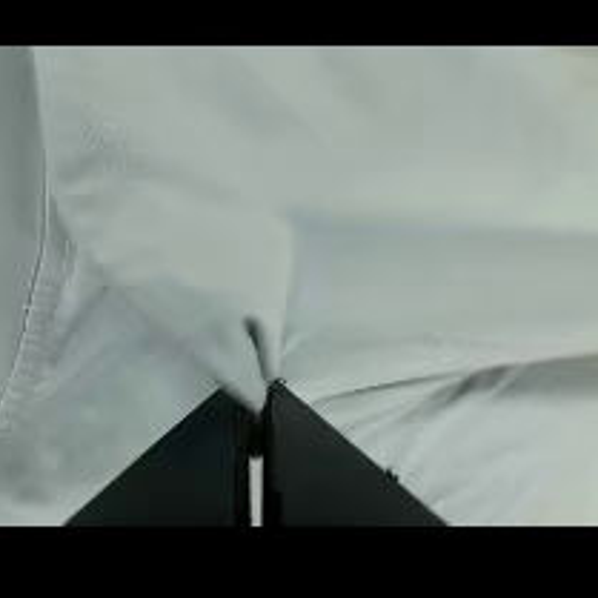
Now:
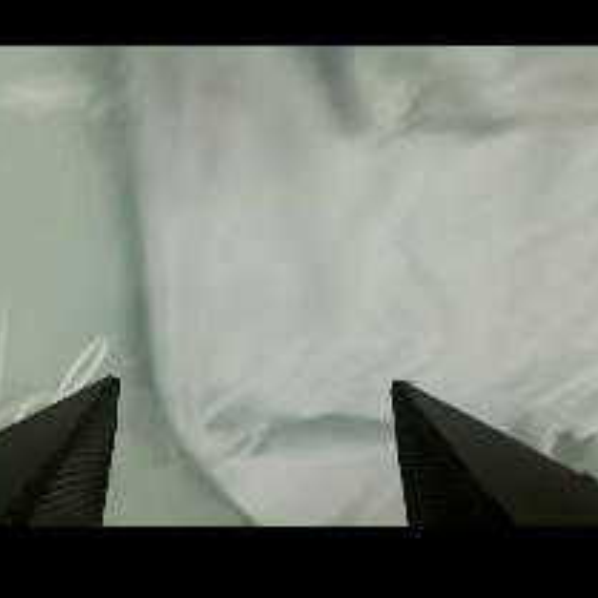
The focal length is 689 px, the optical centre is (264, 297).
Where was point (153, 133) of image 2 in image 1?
out of view
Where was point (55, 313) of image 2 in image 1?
out of view
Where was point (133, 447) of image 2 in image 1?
out of view
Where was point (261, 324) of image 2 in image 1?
out of view
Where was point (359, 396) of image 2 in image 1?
out of view
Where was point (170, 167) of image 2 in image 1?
out of view
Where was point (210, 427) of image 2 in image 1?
out of view
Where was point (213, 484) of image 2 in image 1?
out of view
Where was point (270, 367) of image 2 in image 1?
out of view
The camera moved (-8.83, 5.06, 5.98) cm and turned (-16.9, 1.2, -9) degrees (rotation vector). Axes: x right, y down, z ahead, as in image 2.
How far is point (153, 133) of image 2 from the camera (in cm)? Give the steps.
In image 1: out of view, so can't triangulate
Estimated depth ~ 18.6 cm
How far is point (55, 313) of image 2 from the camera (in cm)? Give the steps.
In image 1: out of view, so can't triangulate
Estimated depth ~ 21.4 cm
